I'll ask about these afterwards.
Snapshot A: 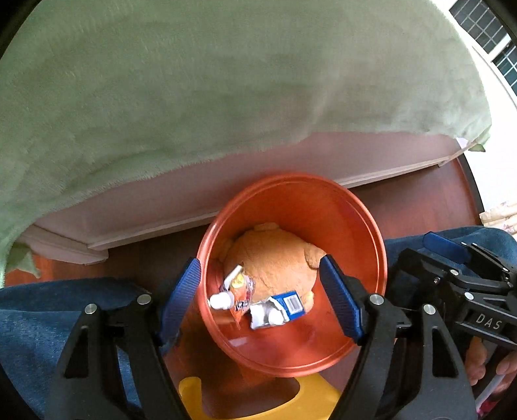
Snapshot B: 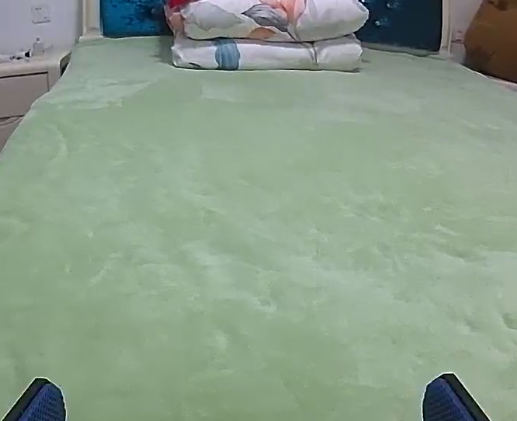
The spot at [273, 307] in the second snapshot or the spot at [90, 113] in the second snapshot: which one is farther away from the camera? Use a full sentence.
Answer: Between the spot at [273, 307] in the second snapshot and the spot at [90, 113] in the second snapshot, the one lying at greater depth is the spot at [90, 113] in the second snapshot.
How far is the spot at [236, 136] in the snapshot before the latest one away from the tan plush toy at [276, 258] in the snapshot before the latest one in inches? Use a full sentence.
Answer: The distance from the spot at [236, 136] in the snapshot before the latest one to the tan plush toy at [276, 258] in the snapshot before the latest one is 9.4 in.
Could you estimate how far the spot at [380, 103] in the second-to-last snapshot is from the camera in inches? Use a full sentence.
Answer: From where the picture was taken, the spot at [380, 103] in the second-to-last snapshot is about 5.2 in away.
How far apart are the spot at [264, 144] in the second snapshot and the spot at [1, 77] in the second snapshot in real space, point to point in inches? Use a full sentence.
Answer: From the spot at [264, 144] in the second snapshot to the spot at [1, 77] in the second snapshot it is 53.2 in.
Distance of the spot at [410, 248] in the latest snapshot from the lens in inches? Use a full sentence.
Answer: The spot at [410, 248] in the latest snapshot appears at a camera distance of 19.4 in.
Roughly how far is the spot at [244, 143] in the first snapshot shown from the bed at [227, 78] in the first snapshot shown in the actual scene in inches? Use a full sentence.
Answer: Taking depth into account, the spot at [244, 143] in the first snapshot shown and the bed at [227, 78] in the first snapshot shown are 2.6 in apart.
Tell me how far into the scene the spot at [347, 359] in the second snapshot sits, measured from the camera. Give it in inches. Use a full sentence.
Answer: The spot at [347, 359] in the second snapshot sits 13.1 in from the camera.
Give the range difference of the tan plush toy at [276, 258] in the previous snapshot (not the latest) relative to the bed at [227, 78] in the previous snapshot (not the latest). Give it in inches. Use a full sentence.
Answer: Relative to the camera, the tan plush toy at [276, 258] in the previous snapshot (not the latest) is deeper than the bed at [227, 78] in the previous snapshot (not the latest) by 9.6 in.
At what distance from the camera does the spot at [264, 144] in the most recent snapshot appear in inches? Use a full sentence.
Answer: The spot at [264, 144] in the most recent snapshot appears at a camera distance of 30.4 in.
